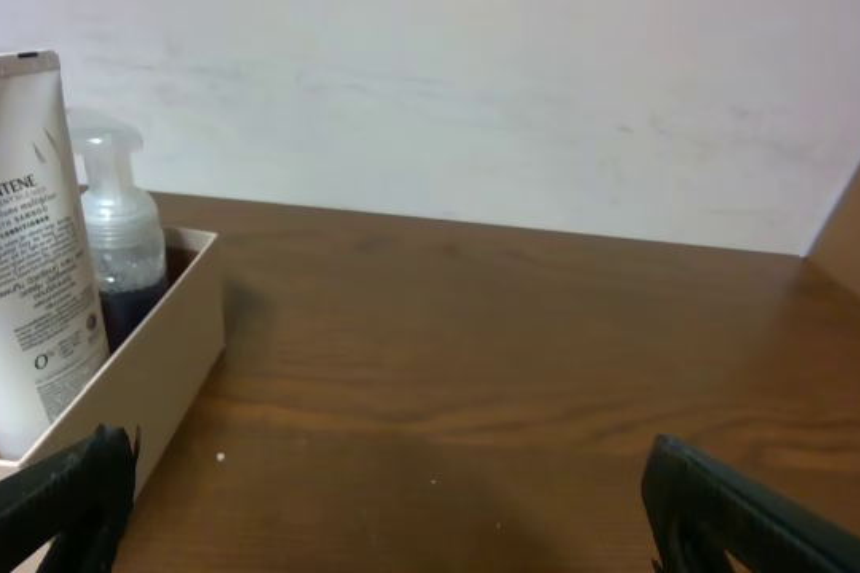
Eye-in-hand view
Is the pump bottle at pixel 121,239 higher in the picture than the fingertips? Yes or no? Yes
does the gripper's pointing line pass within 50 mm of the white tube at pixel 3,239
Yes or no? No
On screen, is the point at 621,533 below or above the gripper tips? Below
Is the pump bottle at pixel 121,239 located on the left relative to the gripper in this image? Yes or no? Yes
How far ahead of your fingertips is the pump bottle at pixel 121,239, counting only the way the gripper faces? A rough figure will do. 177 mm
